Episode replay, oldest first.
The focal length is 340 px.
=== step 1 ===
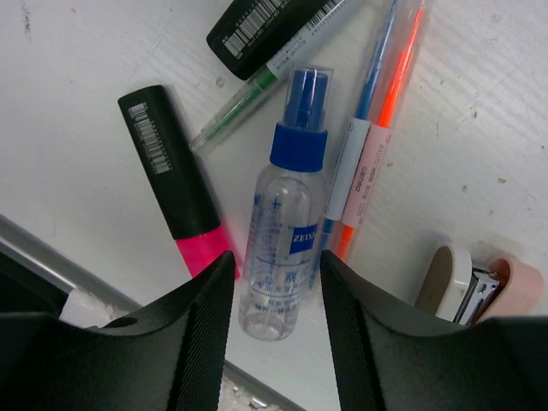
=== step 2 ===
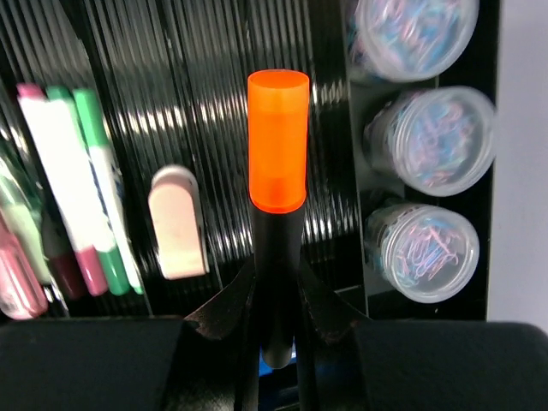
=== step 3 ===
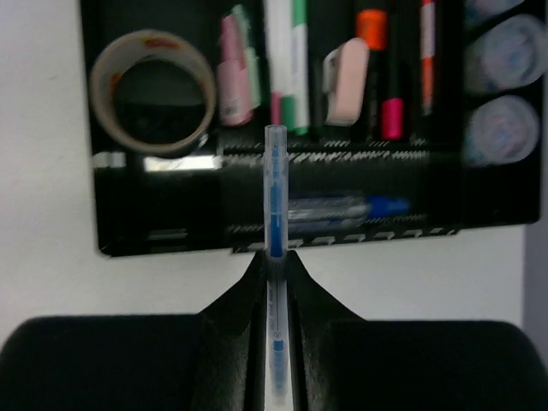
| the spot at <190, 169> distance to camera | 28.4 cm |
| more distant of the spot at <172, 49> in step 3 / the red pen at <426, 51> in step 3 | The red pen at <426, 51> in step 3 |
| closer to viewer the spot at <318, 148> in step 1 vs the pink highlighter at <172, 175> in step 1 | The spot at <318, 148> in step 1 |
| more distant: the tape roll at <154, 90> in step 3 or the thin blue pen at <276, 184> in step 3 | The tape roll |
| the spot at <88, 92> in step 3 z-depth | 22.3 cm |
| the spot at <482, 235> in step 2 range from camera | 21.5 cm |
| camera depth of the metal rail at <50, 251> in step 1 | 20.6 cm |
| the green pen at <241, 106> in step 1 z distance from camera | 15.1 cm |
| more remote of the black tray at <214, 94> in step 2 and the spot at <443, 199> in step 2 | The spot at <443, 199> in step 2 |
